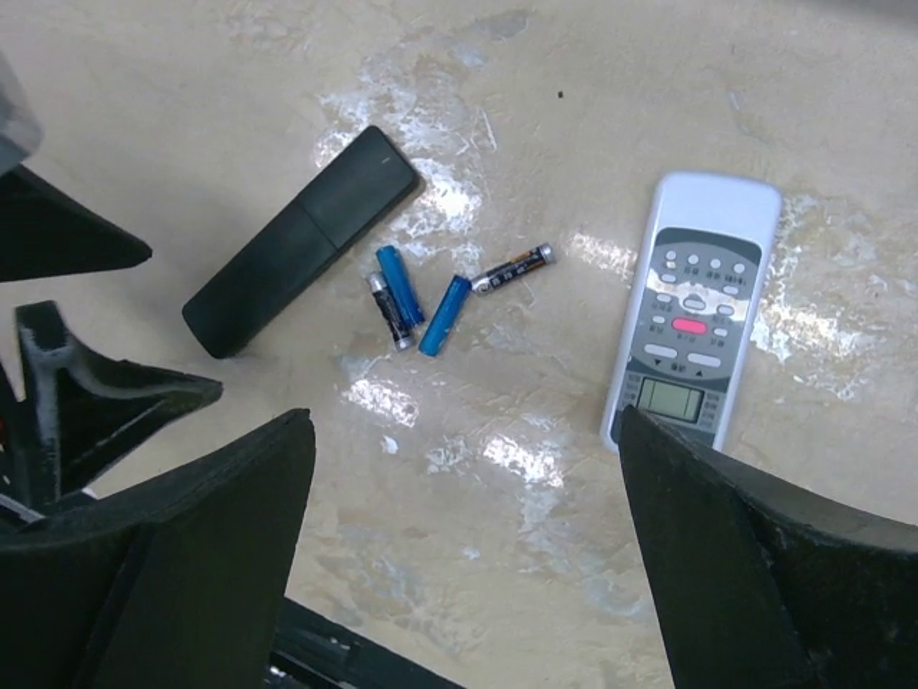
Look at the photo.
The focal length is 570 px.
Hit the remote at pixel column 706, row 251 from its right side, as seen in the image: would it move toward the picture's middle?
Yes.
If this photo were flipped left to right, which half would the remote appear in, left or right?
Left.
